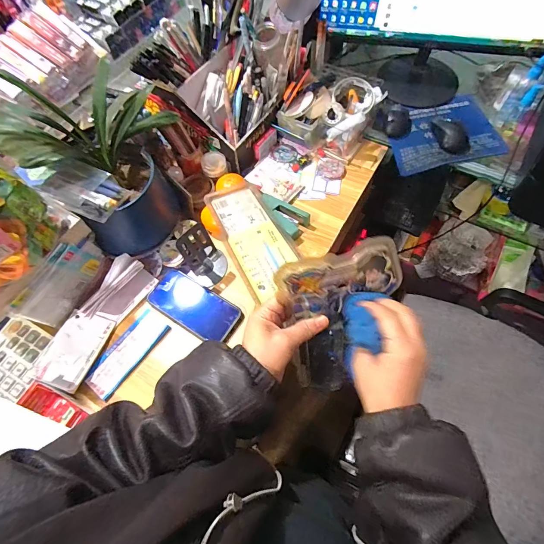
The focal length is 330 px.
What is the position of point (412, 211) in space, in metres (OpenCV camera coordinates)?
(0.363, -0.156, 0.857)

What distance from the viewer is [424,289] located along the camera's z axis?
122.4 cm

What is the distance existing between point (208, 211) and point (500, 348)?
77.5 centimetres

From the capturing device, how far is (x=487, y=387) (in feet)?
2.62

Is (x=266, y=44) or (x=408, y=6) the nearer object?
(x=266, y=44)

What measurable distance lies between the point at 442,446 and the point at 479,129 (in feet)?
2.32

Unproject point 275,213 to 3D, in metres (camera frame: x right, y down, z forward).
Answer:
(0.006, -0.111, 0.628)

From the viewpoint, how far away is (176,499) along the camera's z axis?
223 millimetres

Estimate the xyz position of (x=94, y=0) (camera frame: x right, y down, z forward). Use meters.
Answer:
(-0.305, -0.468, 0.573)

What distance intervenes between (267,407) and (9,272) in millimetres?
383

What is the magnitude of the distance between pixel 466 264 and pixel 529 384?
33.3 cm

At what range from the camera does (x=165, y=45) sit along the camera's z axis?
610 millimetres

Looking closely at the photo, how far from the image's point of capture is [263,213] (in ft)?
2.04

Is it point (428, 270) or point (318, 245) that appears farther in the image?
point (428, 270)

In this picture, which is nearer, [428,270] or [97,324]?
[97,324]

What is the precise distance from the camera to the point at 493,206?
827mm

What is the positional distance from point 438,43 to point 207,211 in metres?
0.64

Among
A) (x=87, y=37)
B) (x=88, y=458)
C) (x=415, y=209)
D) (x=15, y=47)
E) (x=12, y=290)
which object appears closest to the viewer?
(x=88, y=458)

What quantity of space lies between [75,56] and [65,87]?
51mm

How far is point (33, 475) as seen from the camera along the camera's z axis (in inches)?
9.83

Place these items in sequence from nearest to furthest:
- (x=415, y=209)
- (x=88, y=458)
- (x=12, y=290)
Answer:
1. (x=88, y=458)
2. (x=12, y=290)
3. (x=415, y=209)

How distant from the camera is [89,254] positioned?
0.56 metres

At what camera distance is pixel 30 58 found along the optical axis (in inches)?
20.47
